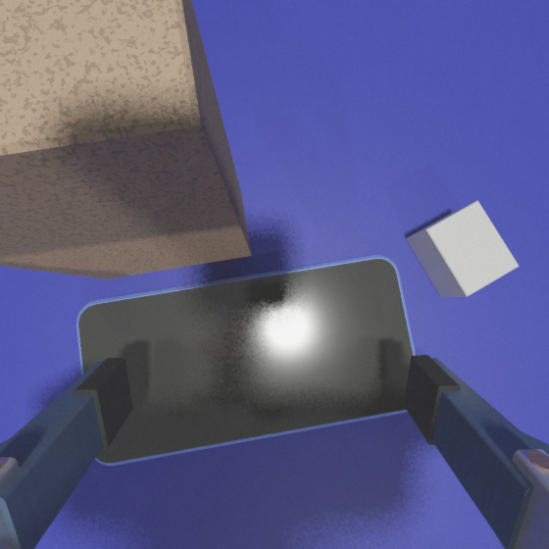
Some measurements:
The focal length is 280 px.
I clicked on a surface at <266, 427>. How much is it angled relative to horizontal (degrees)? 0 degrees
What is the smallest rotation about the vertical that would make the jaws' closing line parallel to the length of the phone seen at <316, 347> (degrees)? 9 degrees
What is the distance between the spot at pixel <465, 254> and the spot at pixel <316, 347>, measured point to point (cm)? 8 cm
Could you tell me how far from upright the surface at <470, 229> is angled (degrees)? 90 degrees
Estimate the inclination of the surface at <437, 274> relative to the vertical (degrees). 0 degrees
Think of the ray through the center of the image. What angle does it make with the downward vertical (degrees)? 5 degrees
